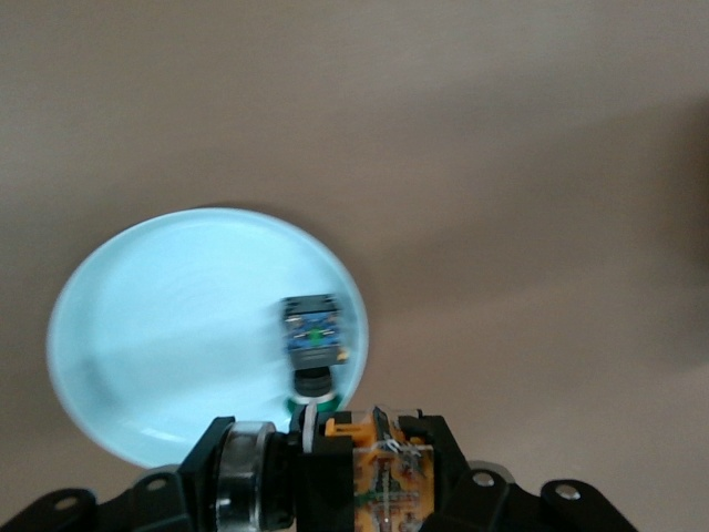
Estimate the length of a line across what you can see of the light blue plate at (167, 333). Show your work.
Physical span ≈ 18.5 cm
Edge pixels: (50, 375), (355, 284)
Apparent span = sqrt((355 - 50)^2 + (375 - 284)^2) = 318 px
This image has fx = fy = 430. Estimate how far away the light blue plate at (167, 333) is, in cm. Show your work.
Distance from the camera = focal length * physical span / apparent span = 430 * 18.5 / 318 = 25.0 cm
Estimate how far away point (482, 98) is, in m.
0.275
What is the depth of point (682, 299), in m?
0.376
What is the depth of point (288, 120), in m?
0.250
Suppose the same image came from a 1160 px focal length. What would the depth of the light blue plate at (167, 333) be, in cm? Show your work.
Distance from the camera = focal length * physical span / apparent span = 1160 * 18.5 / 318 = 67.5 cm
